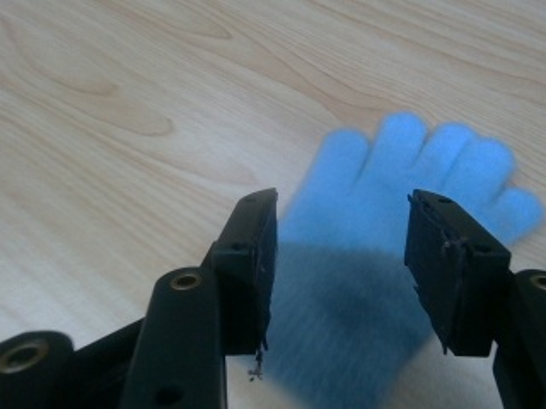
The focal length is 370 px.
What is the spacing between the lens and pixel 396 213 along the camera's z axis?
0.136 meters

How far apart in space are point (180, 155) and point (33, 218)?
67 millimetres

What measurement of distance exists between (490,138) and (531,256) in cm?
5.5

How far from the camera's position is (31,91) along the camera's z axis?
0.202 metres

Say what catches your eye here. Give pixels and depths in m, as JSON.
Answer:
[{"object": "blue glove", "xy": [389, 230], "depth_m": 0.132}]

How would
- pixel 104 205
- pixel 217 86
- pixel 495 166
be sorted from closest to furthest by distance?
pixel 495 166 < pixel 104 205 < pixel 217 86

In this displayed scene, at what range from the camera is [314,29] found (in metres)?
0.202

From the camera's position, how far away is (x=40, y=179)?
0.176 m

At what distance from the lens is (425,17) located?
19.8 centimetres

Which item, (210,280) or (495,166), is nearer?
(210,280)

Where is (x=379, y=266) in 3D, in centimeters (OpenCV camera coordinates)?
(3.6, 2.1, 12.3)

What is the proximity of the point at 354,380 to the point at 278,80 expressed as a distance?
14.1 centimetres

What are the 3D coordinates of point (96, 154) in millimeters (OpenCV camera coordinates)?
(-81, -23, 179)

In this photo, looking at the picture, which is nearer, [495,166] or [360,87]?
[495,166]

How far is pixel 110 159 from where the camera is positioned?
0.177 metres

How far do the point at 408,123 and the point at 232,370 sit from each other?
0.123 m

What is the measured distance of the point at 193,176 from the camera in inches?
6.63

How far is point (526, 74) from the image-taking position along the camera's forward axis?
0.174 meters
